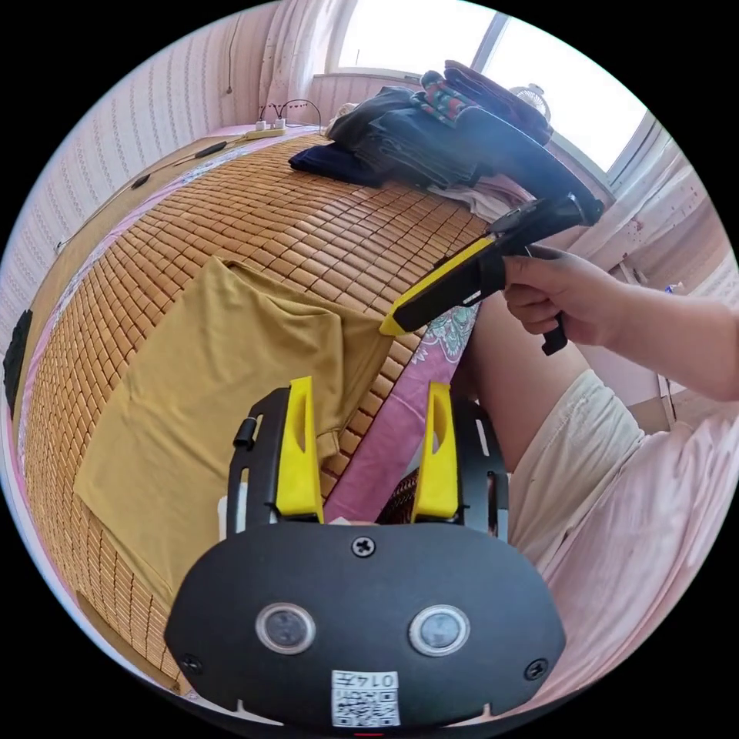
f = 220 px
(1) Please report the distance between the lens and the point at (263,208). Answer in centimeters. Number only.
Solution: 30.7
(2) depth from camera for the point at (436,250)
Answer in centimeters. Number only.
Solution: 32.8
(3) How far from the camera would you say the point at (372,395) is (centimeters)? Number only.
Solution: 22.5
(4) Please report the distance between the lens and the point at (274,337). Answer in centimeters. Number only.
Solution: 22.6
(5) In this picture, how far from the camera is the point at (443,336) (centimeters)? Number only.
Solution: 27.9
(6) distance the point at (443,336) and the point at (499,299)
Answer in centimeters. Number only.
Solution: 14.6
